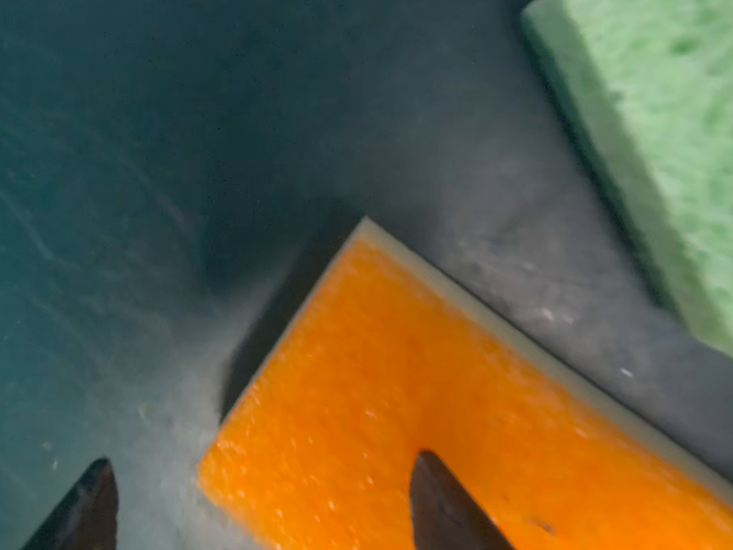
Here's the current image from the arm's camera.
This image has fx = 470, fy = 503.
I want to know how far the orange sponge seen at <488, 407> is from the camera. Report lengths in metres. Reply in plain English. The orange sponge seen at <488, 407> lies at roughly 0.108 m from the camera.
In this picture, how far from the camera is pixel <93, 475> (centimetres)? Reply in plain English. Seen from the camera, pixel <93, 475> lies at a depth of 8.1 cm.
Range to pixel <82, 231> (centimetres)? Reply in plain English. Seen from the camera, pixel <82, 231> lies at a depth of 11.4 cm.
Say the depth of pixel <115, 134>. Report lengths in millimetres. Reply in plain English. The camera sees pixel <115, 134> at a depth of 108 mm.
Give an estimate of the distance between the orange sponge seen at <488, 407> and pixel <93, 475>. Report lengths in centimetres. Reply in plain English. Pixel <93, 475> lies at a distance from the orange sponge seen at <488, 407> of about 7.8 cm.
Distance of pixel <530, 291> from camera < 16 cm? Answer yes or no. Yes
